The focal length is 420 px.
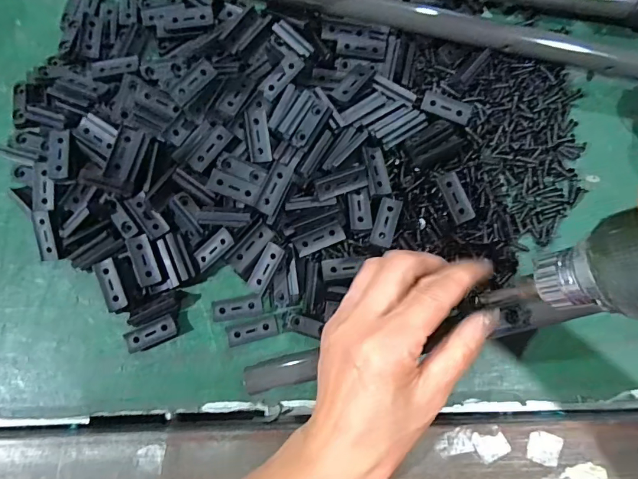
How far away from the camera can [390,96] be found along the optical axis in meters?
0.298

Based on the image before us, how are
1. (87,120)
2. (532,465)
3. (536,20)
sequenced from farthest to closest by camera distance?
1. (536,20)
2. (87,120)
3. (532,465)

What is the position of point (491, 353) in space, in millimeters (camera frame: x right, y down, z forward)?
(116, 76, 283)

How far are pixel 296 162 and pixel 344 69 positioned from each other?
3.20 inches

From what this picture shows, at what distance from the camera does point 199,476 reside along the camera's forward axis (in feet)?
0.876

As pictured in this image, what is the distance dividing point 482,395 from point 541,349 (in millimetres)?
52

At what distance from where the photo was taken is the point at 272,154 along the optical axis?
0.288 metres

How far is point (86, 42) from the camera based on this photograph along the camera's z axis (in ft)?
1.031

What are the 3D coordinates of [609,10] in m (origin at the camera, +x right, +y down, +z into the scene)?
(0.213, -0.167, 0.309)

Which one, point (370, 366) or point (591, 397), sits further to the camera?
point (591, 397)

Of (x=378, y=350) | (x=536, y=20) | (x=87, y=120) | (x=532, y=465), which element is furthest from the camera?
(x=536, y=20)

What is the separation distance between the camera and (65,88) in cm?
30.4

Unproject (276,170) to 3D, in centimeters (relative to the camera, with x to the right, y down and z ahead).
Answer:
(-2.8, -4.7, 28.3)

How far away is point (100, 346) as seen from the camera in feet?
0.956

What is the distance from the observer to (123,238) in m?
0.287

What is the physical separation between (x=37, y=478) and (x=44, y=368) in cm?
6.8

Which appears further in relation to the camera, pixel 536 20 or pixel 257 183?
pixel 536 20

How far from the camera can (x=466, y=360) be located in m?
0.219

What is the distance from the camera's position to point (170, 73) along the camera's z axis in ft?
0.974

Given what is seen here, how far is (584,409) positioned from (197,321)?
0.879 feet

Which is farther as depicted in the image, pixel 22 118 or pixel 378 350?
pixel 22 118

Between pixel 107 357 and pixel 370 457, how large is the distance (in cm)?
19.1

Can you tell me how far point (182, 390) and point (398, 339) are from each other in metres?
0.166
